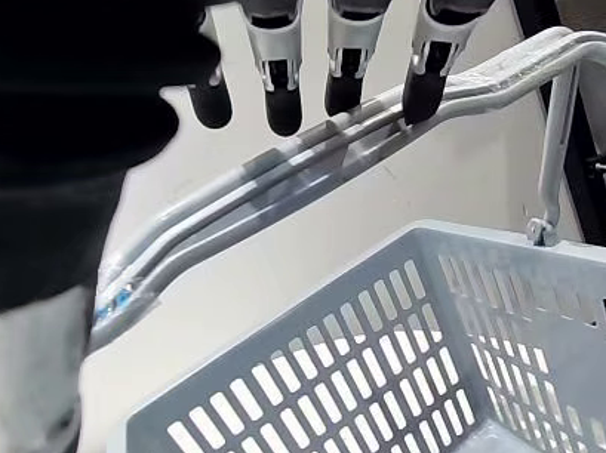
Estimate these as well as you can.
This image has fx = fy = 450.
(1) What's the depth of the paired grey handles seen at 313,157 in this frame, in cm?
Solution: I'd say 16 cm.
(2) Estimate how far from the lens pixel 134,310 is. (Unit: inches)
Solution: Maybe 5 in.
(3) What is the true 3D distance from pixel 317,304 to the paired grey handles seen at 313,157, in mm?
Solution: Around 207 mm, point to point.
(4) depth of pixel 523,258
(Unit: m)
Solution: Close to 0.30 m.
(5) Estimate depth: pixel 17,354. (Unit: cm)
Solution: 7 cm or so.
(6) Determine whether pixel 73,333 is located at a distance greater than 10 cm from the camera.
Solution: no
